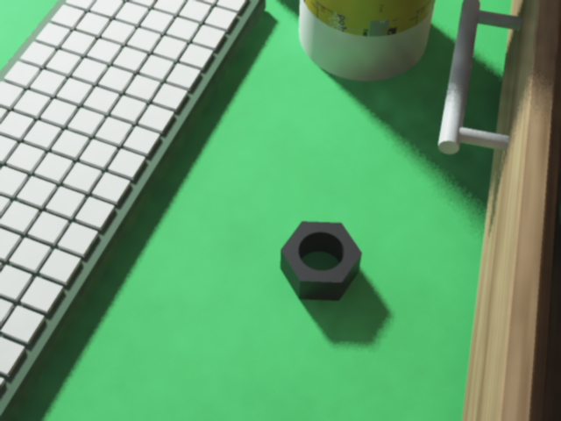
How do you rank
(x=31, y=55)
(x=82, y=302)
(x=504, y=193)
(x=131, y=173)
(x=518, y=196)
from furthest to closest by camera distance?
(x=31, y=55) > (x=131, y=173) > (x=82, y=302) > (x=504, y=193) > (x=518, y=196)

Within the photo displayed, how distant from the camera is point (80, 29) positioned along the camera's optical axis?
1.880 feet

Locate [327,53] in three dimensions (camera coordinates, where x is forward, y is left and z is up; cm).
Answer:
(56.4, -3.0, 10.2)

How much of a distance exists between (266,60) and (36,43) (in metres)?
0.150

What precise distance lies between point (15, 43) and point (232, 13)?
0.149 m

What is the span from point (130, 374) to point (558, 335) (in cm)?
22.3

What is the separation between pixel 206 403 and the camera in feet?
1.454

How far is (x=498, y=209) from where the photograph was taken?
44.3cm

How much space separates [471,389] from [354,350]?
0.238ft

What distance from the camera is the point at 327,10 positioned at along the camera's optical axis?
0.536 m

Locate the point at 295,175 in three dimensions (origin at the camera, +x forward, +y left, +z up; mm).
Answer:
(527, -9, 21)

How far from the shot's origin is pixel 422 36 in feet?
1.851

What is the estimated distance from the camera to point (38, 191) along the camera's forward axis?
1.631 ft

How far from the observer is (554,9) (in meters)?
0.447

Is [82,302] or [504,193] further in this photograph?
[82,302]

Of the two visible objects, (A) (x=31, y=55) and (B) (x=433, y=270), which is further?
(A) (x=31, y=55)

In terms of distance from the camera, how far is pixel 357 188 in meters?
0.522
